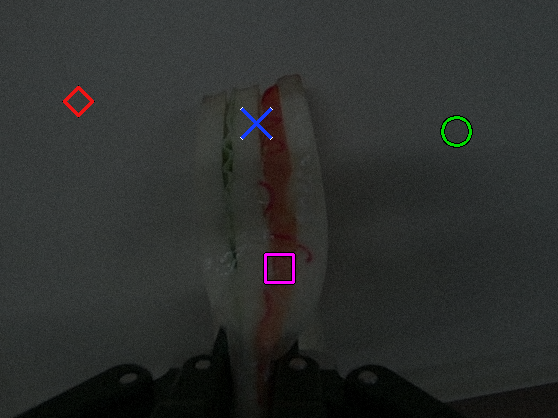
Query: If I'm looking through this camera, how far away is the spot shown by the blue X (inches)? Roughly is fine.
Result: 7 inches
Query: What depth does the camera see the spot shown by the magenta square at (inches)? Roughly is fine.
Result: 5 inches
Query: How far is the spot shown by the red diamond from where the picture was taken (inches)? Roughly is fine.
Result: 8 inches
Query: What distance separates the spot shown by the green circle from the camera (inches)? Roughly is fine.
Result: 9 inches
